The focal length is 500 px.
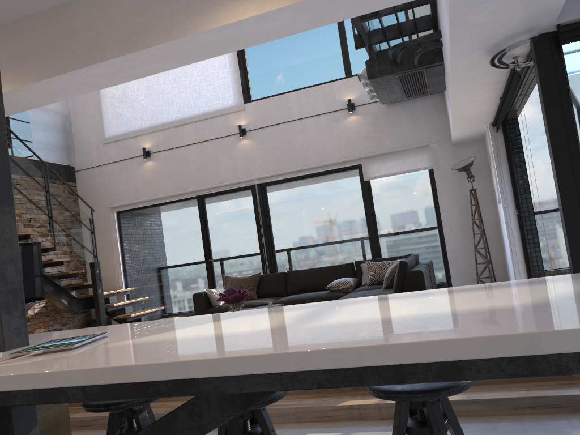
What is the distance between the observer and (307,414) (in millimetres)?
3247

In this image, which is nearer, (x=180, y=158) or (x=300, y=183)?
(x=300, y=183)

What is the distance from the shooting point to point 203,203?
26.2 ft

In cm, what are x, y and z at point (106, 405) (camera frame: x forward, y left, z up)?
(189, 69, -68)

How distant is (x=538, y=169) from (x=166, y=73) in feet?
126

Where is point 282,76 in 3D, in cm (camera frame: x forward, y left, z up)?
(761, 11, 226)

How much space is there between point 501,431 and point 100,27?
10.8 feet

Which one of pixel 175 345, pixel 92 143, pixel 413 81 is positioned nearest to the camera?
pixel 175 345

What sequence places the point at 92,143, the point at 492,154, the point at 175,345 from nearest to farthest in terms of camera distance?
1. the point at 175,345
2. the point at 492,154
3. the point at 92,143

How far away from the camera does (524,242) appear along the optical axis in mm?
5561

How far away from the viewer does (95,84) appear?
3414mm

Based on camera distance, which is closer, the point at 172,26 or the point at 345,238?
the point at 172,26

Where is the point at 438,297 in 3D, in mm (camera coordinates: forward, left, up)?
(1361, -403, -196)

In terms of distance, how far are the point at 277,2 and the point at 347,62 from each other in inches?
188

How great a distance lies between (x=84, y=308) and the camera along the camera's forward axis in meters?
7.74

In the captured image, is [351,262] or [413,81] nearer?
[413,81]

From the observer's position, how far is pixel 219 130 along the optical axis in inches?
309

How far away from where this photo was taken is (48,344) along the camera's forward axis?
1475 mm

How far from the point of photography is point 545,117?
3185 millimetres

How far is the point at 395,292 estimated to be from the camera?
4.81 m

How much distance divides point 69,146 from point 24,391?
833 centimetres

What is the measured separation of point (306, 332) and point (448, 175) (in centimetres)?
613

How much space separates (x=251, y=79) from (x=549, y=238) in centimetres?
506
